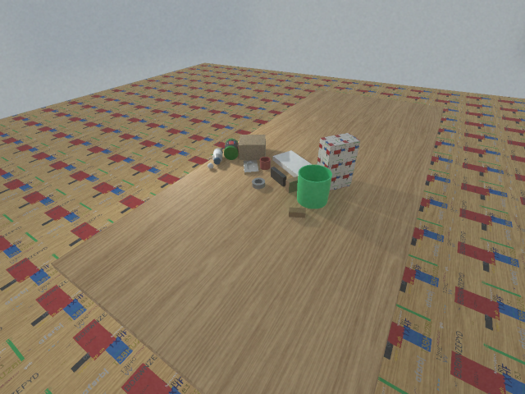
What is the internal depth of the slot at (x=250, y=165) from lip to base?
approx. 5 millimetres
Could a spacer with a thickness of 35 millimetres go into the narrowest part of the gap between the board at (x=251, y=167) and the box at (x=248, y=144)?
no
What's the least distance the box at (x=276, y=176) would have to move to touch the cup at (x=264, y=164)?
approx. 54 millimetres
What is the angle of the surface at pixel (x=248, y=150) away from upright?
approx. 0°
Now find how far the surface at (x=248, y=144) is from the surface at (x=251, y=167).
approx. 104 millimetres
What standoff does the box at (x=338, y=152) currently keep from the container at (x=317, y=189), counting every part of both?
approx. 9 millimetres
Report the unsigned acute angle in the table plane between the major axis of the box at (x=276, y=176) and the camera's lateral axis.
approx. 59°
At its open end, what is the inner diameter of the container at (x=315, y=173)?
approx. 107 millimetres
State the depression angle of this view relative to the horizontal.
approx. 38°
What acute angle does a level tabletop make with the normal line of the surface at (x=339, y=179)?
approx. 0°
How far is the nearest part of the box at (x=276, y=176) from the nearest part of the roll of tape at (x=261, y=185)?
approx. 48 millimetres
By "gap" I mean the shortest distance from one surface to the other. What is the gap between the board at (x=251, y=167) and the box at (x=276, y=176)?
approx. 57 millimetres
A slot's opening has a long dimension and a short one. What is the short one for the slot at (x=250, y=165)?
approx. 31 millimetres
